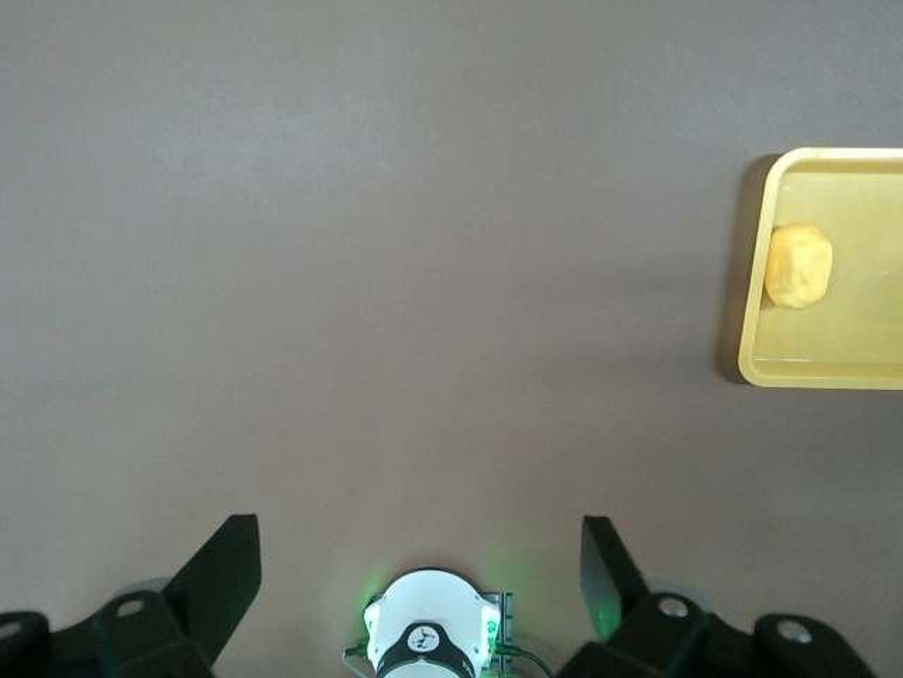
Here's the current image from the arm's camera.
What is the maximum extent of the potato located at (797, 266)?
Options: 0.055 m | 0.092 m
0.092 m
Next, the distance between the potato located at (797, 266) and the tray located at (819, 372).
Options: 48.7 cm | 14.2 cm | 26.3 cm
14.2 cm
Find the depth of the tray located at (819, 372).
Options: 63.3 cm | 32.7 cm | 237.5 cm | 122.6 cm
63.3 cm
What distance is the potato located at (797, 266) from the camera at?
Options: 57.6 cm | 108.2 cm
57.6 cm
